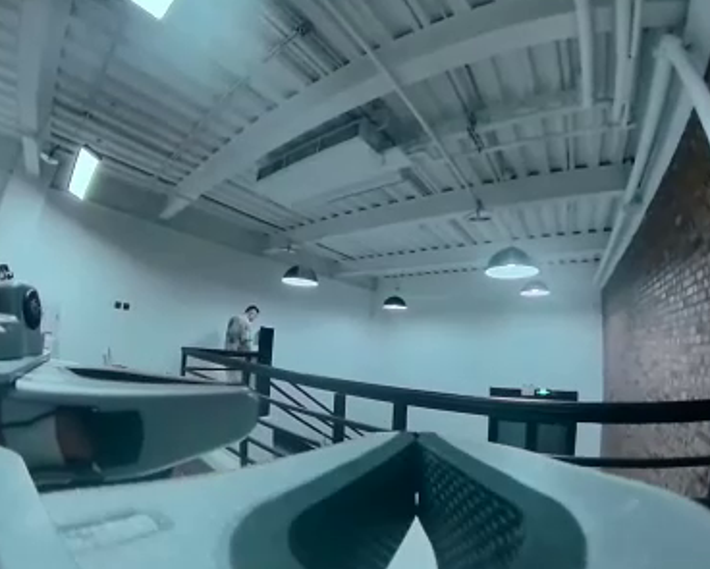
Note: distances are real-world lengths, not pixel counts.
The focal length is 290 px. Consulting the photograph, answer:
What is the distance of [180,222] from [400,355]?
17.102ft

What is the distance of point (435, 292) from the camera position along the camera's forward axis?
645.3 centimetres

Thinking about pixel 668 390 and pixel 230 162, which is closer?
pixel 668 390

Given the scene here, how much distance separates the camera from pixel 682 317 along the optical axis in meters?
1.190

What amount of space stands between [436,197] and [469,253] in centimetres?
193.3

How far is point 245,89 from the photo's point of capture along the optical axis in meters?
2.114

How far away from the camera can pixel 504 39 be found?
1.097 meters

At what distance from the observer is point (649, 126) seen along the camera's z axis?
3.593 feet

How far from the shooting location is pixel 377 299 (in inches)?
268.15

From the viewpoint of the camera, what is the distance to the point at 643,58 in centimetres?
97.0

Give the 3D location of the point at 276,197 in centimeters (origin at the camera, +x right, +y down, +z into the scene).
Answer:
(-89.3, -96.5, 326.1)

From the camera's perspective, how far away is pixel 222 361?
2609 millimetres

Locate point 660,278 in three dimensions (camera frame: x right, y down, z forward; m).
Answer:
(2.401, -0.051, 1.551)

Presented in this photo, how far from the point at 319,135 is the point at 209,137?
47.10 inches

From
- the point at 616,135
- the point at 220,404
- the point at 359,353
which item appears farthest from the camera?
the point at 359,353

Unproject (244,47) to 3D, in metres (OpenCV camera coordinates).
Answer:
(-0.836, -1.614, 1.706)

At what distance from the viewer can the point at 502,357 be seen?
5417mm

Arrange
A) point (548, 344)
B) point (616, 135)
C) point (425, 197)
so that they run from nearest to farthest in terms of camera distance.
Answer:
point (616, 135)
point (425, 197)
point (548, 344)

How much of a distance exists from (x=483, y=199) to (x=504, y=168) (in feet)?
1.384

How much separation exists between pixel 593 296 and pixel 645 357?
3.139m

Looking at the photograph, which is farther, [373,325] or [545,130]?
[373,325]

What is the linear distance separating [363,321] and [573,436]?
5255 mm

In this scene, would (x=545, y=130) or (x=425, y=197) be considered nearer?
(x=545, y=130)
